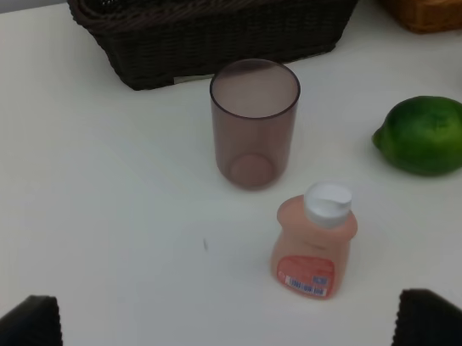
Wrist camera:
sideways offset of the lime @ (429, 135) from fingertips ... 17.4 cm right
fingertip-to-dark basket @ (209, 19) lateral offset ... 0.5 cm left
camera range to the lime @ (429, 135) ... 42.2 cm
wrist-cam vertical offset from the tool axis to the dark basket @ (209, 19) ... 2.8 cm up
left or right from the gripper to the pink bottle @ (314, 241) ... right
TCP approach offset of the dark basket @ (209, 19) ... 39.2 cm
